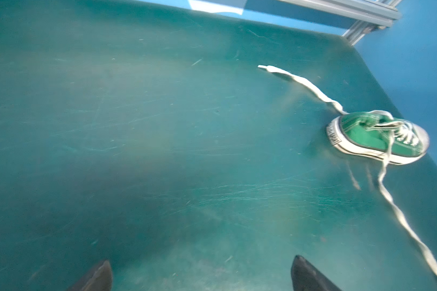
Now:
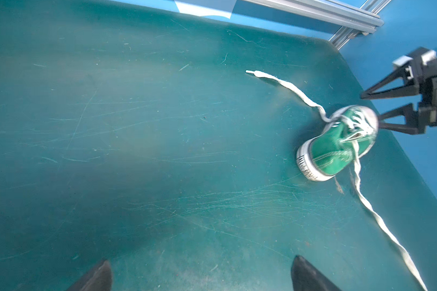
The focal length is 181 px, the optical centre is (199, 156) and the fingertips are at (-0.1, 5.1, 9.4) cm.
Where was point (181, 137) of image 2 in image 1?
[195, 129]
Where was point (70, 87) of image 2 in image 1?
[88, 81]
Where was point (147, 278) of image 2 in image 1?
[163, 265]
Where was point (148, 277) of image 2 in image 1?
[163, 265]
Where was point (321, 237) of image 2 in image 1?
[338, 233]
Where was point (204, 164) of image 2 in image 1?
[217, 156]
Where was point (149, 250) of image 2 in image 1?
[164, 238]
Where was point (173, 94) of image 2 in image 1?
[186, 88]
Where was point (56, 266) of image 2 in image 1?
[76, 249]
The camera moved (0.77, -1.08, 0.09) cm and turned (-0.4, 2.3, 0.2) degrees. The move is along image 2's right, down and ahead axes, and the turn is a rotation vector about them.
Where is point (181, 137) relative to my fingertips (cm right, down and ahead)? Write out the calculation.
Same point in image 1: (195, 129)
Lens distortion: small
Without the rotation = (195, 129) rotated by (0.4, -2.3, -0.2) degrees = (188, 128)
Disparity in y = 128 - 137 = -9 px, too small to triangulate
Depth ~ 23.5 cm
Right of the camera ~ -2.4 cm
Down from the camera ~ -2.3 cm
Offset = (right, down, depth) - fingertips = (-2.4, -2.3, 23.5) - (-0.1, 5.1, 9.4) = (-2.3, -7.4, 14.1) cm
Between the fingers? no
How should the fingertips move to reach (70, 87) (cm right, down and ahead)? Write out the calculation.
Same point in image 1: (88, 81)
Lens distortion: small, but non-square pixels can throw off triangulation
Depth ~ 20.6 cm
Right of the camera ~ -14.8 cm
Down from the camera ~ -7.4 cm
Offset = (right, down, depth) - fingertips = (-14.8, -7.4, 20.6) - (-0.1, 5.1, 9.4) = (-14.7, -12.5, 11.2) cm
Between the fingers? no
